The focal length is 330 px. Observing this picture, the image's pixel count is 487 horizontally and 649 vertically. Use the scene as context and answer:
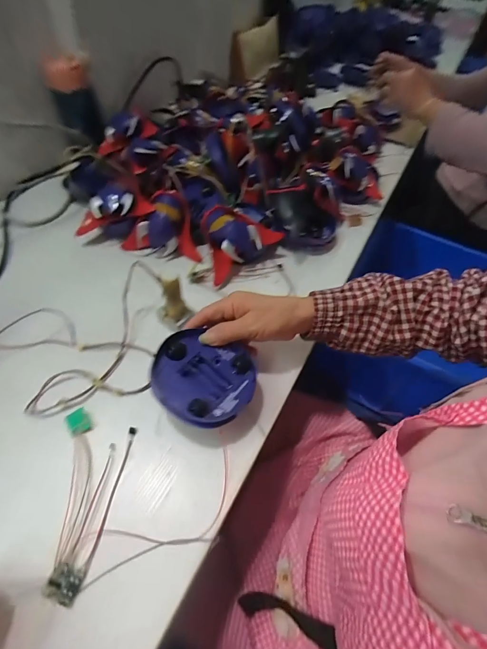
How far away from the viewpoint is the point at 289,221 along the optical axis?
50.3 centimetres

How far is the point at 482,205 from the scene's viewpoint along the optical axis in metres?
0.831

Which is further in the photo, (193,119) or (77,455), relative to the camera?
(193,119)

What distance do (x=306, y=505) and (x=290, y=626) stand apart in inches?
4.73

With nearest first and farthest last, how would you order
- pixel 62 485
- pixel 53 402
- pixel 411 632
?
pixel 411 632, pixel 62 485, pixel 53 402

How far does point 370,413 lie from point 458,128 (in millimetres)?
624

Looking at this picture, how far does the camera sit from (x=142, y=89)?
2.231 ft

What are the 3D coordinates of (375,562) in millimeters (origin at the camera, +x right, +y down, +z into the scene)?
(84, 151, 210)

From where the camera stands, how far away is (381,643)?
0.197 metres

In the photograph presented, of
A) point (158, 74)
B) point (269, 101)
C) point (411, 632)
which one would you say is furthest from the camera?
point (269, 101)

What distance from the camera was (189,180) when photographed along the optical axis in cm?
54.6

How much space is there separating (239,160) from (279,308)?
32.6cm

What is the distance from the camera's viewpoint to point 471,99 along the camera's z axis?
83.9cm

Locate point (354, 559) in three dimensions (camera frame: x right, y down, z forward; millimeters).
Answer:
(78, 166, 234)

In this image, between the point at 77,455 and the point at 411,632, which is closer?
the point at 411,632

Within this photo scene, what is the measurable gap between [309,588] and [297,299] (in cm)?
30.4

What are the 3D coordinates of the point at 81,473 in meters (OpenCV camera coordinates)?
(-0.163, 0.150, 0.332)

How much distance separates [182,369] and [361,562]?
228 mm

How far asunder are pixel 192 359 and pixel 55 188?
1.409 feet

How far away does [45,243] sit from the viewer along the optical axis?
1.710ft

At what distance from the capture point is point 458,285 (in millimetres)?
362

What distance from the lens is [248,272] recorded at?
0.506 meters

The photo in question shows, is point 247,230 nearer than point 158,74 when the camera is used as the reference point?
Yes
